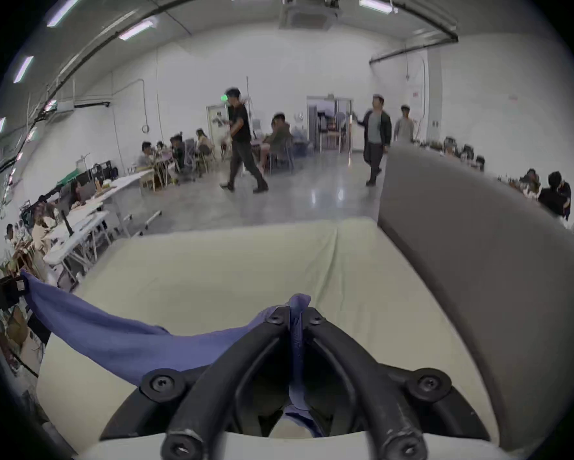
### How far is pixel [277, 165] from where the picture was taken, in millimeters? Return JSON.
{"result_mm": 4447}

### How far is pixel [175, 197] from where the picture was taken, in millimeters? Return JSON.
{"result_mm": 3256}

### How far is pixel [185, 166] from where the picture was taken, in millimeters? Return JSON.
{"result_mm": 3820}

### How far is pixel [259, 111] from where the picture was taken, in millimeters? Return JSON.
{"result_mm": 5432}

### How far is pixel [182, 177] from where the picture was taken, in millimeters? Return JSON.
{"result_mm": 4013}

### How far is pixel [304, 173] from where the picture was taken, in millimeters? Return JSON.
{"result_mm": 3962}

